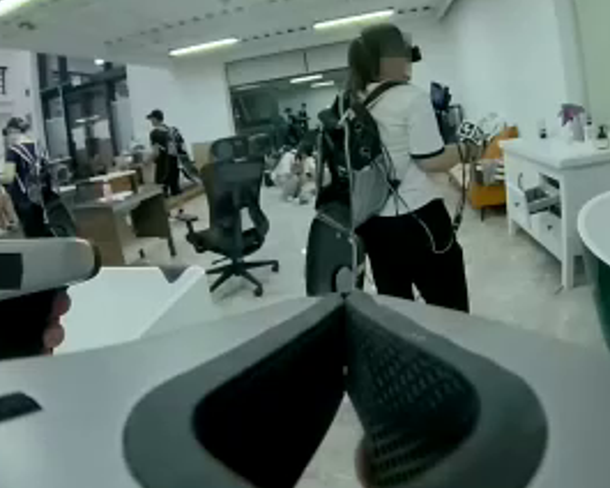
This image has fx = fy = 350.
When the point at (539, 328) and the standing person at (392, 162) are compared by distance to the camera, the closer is the standing person at (392, 162).
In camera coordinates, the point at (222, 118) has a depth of 4.1 m.
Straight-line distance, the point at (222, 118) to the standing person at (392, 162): 3.5 m.
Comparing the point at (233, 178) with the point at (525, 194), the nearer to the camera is the point at (525, 194).
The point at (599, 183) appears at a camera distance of 1.5 m.
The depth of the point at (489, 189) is 2.8 m.
